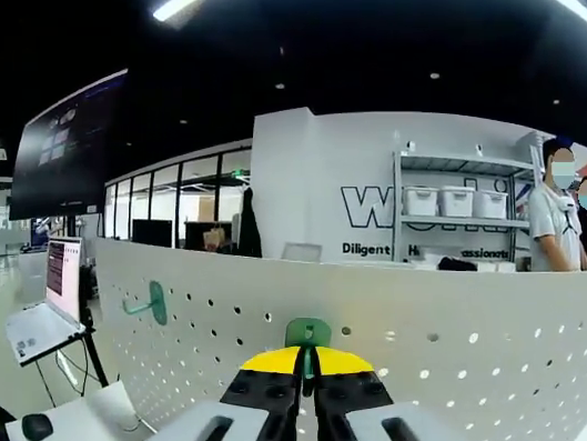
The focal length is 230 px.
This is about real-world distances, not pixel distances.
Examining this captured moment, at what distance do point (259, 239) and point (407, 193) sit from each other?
1662 millimetres

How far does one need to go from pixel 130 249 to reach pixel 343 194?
2541 millimetres

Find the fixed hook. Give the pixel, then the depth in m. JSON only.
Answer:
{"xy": [153, 301], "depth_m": 0.197}

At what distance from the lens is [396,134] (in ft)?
6.222

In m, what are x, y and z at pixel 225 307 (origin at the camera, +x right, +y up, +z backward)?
(-0.050, -0.062, -0.157)

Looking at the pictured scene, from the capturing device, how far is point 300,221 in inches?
104.52

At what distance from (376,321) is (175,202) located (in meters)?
4.673

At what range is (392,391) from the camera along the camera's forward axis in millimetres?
107

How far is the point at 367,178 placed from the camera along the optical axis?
252.8 centimetres

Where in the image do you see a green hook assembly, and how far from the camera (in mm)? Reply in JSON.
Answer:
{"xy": [309, 332], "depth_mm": 121}

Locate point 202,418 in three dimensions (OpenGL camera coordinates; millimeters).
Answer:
(-26, -53, -43)

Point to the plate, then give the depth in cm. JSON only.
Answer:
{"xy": [444, 337], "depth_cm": 9.9}

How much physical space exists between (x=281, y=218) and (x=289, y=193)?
0.296 metres

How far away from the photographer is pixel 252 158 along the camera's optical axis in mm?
2880

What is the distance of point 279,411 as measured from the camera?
0.166 feet

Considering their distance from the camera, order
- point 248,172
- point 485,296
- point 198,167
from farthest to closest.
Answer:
point 198,167, point 248,172, point 485,296

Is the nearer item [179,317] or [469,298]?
[469,298]

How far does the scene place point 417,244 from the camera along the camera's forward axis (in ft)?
7.502

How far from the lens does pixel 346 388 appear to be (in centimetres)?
6.4

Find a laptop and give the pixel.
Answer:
[44,303]

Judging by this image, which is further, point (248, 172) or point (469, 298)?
point (248, 172)
